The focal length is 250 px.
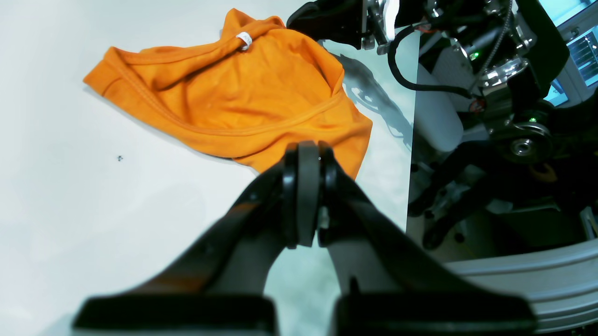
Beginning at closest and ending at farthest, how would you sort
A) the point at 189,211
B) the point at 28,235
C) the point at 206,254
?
1. the point at 206,254
2. the point at 28,235
3. the point at 189,211

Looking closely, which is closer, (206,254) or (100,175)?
(206,254)

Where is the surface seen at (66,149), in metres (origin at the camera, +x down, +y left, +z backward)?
(-0.013, 0.151, -0.159)

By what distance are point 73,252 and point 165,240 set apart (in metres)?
0.047

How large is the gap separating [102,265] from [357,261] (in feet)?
0.517

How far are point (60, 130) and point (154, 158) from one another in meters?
0.056

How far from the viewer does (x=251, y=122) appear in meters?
0.244

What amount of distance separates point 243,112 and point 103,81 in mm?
107

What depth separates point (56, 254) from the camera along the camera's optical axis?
139 millimetres

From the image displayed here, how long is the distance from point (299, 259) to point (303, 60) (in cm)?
22.3

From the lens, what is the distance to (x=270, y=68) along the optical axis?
0.273m

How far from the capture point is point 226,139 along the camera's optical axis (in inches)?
8.42

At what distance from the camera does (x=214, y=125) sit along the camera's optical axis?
224 mm

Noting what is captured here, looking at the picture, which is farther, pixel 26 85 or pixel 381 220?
pixel 26 85

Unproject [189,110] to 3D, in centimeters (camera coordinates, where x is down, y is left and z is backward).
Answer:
(-5.1, 9.8, -21.7)

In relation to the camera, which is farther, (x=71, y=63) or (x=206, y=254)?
(x=71, y=63)

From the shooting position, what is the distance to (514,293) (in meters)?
0.235

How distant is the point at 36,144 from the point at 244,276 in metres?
0.173

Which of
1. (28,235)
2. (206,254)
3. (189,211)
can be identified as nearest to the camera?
(206,254)

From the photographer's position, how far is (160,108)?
0.191 meters

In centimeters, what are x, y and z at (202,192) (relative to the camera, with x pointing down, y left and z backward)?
(1.7, 7.9, -19.8)

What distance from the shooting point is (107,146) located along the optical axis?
173mm

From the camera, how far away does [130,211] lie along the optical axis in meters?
0.167
